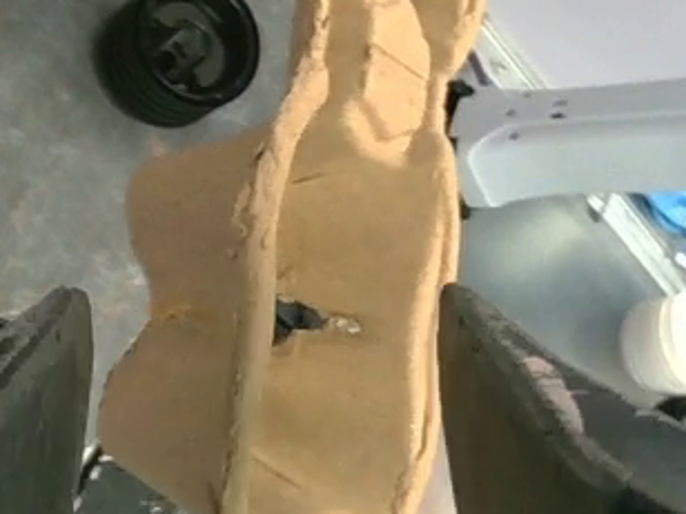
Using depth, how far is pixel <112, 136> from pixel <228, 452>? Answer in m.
Somewhere around 0.485m.

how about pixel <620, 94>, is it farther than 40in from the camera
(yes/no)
No

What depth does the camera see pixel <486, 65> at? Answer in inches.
The depth is 35.3in.

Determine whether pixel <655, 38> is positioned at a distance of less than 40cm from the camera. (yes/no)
No

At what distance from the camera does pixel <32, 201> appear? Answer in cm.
56.4cm.

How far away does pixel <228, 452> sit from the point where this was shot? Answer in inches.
Close to 6.1in.

